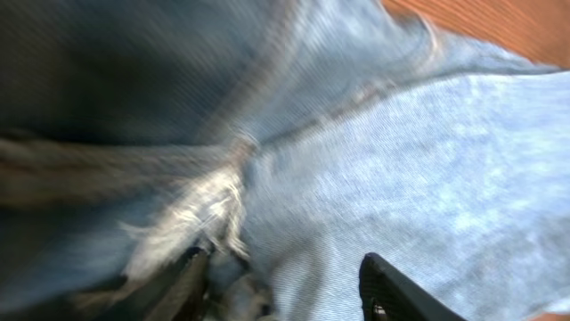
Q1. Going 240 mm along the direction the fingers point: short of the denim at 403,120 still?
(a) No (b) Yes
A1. a

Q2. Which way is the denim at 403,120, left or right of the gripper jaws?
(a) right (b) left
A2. a

